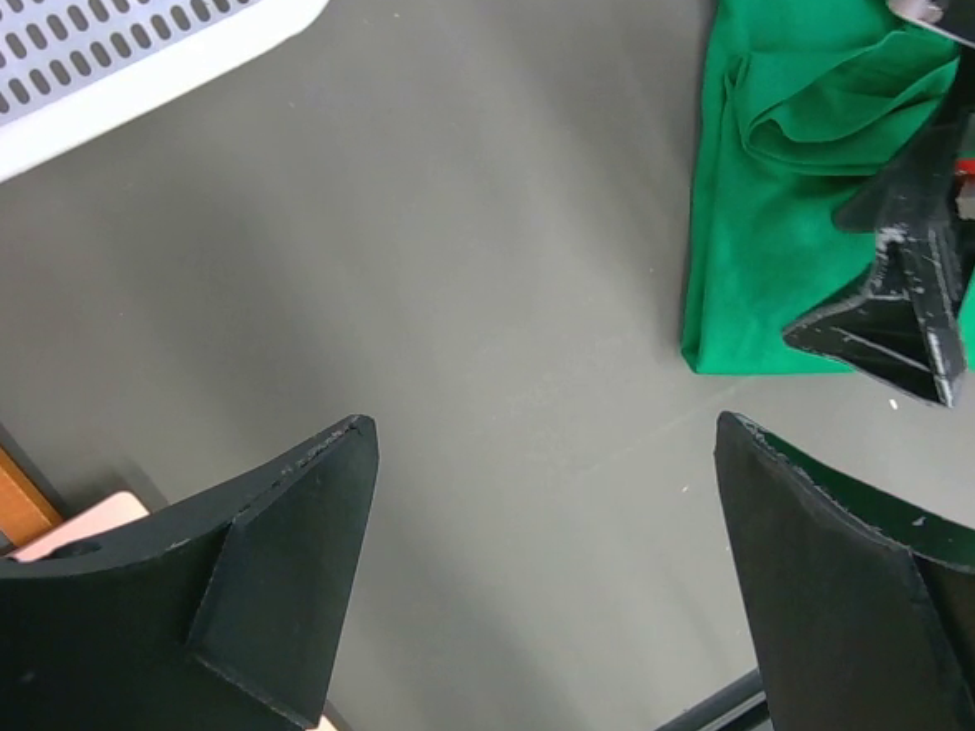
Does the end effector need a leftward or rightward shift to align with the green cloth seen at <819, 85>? I'm going with right.
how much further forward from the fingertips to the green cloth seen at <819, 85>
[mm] 238 mm from the fingertips.
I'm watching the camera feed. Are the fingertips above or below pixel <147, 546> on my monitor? In the 2D image, the fingertips are above pixel <147, 546>.
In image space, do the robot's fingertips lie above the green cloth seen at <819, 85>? No.
